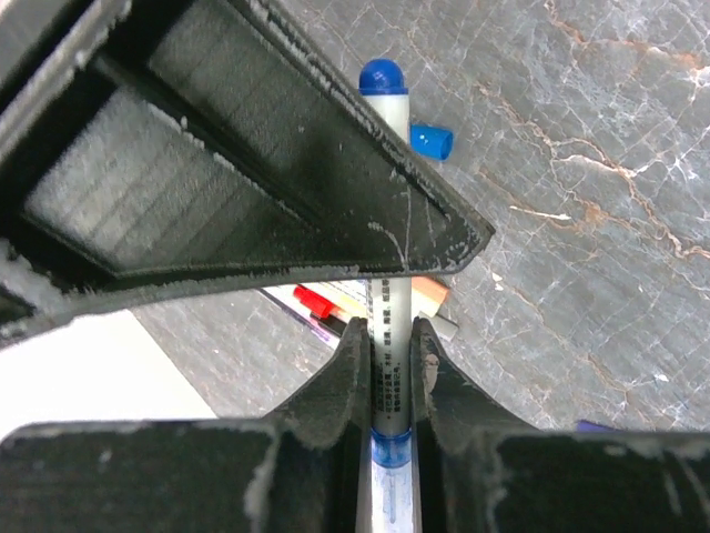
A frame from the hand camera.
The camera sees the spot at pixel (x=10, y=232) at a depth of 8 cm.
Going straight from the spot at pixel (x=446, y=257) to the spot at pixel (x=617, y=307) covers 20 cm.
For the spot at pixel (x=680, y=321) versus the spot at pixel (x=77, y=334), the deeper object is the spot at pixel (x=77, y=334).
